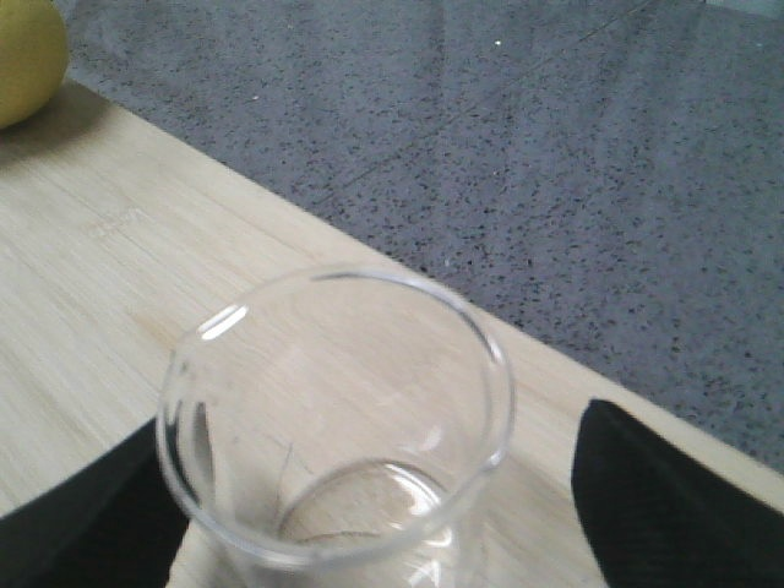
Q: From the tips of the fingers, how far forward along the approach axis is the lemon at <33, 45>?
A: 15.3 cm more.
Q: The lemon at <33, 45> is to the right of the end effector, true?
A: no
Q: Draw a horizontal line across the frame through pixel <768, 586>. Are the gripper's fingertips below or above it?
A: The gripper's fingertips appear above pixel <768, 586> in the frame.
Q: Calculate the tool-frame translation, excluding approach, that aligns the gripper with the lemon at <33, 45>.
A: Move 13.8 cm to the left and 7.4 cm up.
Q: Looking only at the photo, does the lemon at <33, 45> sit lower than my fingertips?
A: No.
